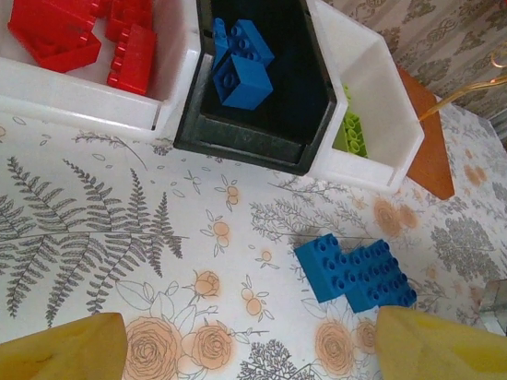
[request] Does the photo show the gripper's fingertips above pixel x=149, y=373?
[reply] yes
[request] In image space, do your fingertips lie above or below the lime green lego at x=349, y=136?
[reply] below
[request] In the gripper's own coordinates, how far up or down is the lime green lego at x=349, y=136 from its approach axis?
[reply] down: 3.7 centimeters
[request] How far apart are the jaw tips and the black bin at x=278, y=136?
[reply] 20.8 centimeters
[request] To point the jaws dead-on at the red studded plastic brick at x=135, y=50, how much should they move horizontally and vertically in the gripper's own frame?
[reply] left: 8.2 centimeters, up: 5.4 centimeters
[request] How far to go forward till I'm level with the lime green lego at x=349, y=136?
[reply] 30.2 centimeters
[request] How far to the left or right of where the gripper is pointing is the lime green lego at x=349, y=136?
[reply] right: 11.0 centimeters
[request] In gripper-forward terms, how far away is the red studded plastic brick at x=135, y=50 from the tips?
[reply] 21.0 centimeters
